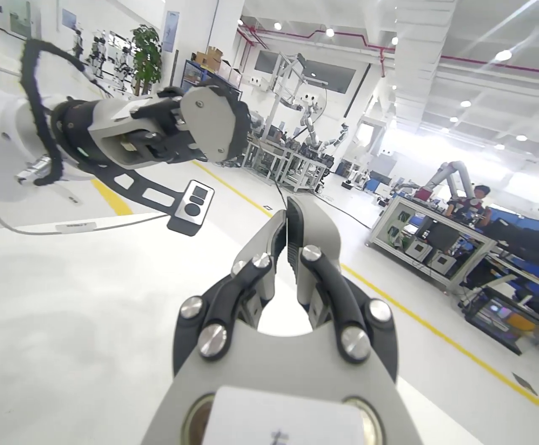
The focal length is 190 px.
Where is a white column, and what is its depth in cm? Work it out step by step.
Location: (206, 23)
Opposite edges: (163, 43), (233, 43)
Size in the image = 233 − 163 = 70 px
True size ≈ 131.8 cm
Distance from the camera = focal length × true size ÷ size in the image = 190 × 131.8 ÷ 70 = 357.7 cm
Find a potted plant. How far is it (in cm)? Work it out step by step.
Location: (148, 64)
Opposite edges: (134, 60), (161, 59)
Size in the image = √((161 − 134)² + (60 − 59)²) = 27 px
True size ≈ 49.6 cm
Distance from the camera = focal length × true size ÷ size in the image = 190 × 49.6 ÷ 27 = 349.0 cm
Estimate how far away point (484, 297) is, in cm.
213.6
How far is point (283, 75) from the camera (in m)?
3.841
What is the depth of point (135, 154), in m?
0.164
